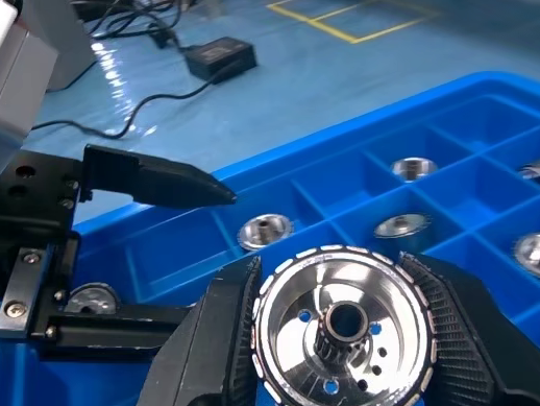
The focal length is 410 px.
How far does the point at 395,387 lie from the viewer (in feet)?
0.249

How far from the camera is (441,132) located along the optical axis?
10.22 inches

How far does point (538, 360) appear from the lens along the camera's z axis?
0.062m

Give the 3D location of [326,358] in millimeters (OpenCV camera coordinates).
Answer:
(11, 31, 81)

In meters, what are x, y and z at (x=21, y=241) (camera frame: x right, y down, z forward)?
(-0.088, 0.014, 0.146)

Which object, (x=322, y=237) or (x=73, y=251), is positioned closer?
(x=73, y=251)

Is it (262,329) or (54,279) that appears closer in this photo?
(262,329)

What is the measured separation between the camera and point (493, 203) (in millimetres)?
232

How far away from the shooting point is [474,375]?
6.4 centimetres

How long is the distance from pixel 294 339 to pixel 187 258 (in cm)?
16.5

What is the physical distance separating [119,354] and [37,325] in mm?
28

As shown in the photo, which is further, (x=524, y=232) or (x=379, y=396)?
(x=524, y=232)

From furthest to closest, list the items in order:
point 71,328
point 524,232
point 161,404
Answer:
point 524,232 > point 71,328 > point 161,404

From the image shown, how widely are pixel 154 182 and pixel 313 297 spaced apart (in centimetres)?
12.5

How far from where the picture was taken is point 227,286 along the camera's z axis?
0.283ft

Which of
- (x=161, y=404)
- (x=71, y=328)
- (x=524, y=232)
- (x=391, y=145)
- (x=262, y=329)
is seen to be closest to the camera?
(x=161, y=404)

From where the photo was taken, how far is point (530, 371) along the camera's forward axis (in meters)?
0.061

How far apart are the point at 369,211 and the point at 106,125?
0.356 metres

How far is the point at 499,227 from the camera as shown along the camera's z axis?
197 millimetres

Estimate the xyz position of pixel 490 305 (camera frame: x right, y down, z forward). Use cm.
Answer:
(4.1, 1.9, 7.4)

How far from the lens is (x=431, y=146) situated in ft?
0.875

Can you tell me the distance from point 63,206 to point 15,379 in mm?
73

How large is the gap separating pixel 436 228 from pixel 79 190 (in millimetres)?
174
